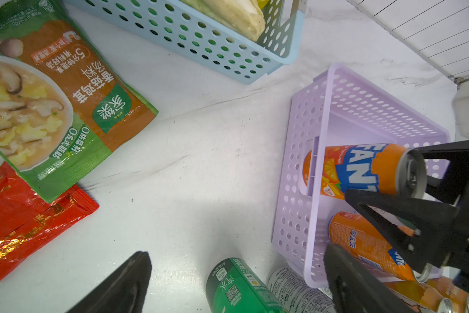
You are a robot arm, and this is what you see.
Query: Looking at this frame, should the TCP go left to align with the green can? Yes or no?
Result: No.
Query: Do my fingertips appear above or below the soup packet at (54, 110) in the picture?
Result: Below.
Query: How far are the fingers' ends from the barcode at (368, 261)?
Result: 10.5 inches.
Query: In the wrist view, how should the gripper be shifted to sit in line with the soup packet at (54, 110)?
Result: Left: 6.3 inches, up: 2.0 inches.
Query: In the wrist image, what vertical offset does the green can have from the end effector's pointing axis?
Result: Down: 4.3 inches.
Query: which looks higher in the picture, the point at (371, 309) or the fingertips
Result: The fingertips.
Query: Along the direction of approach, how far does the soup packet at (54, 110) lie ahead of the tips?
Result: 3.9 inches.
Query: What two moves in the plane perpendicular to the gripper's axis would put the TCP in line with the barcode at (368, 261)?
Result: Right: 7.9 inches, down: 5.8 inches.
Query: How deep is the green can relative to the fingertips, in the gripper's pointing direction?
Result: 1.6 inches.
